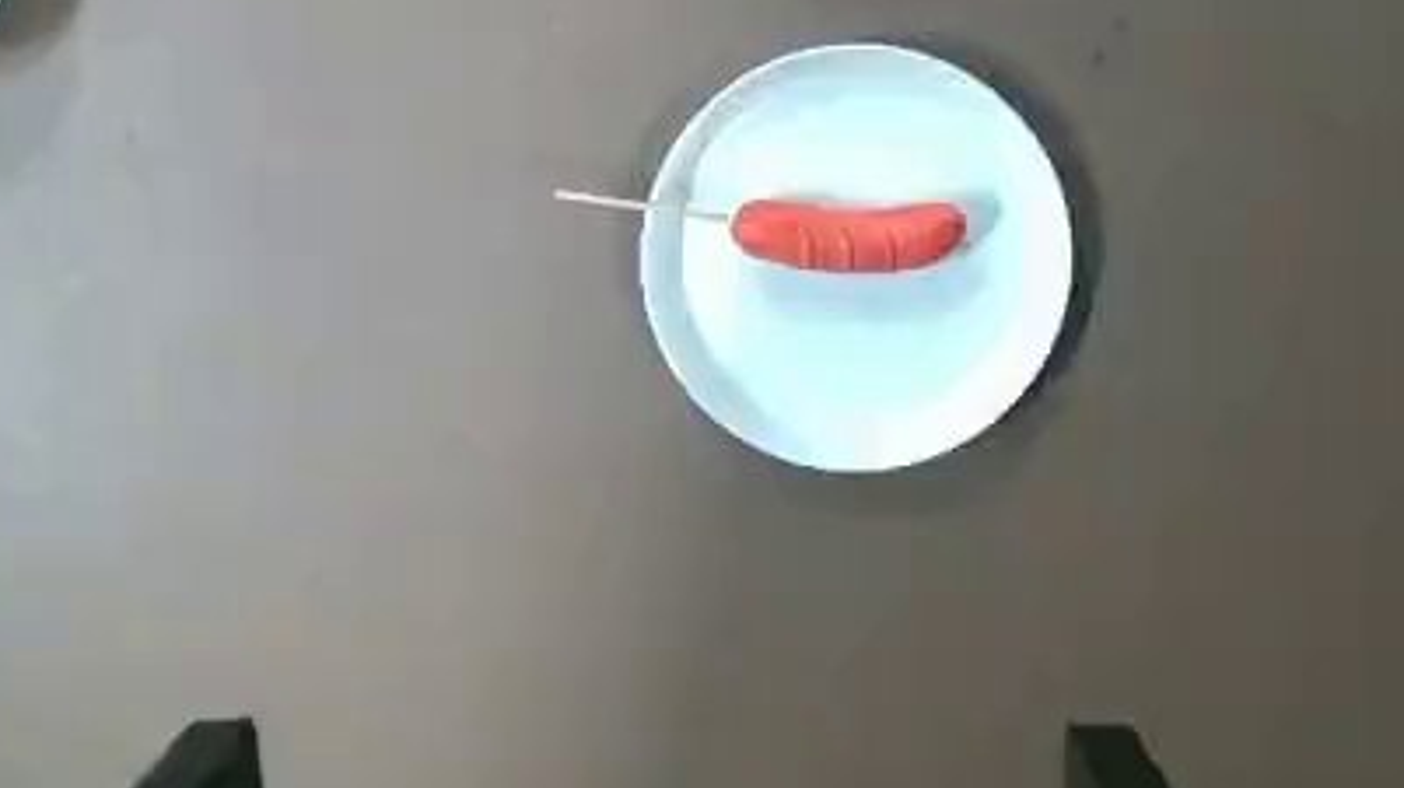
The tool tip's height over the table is forty-five centimetres.
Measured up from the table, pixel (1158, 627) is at zero centimetres.
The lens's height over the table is sixty centimetres.
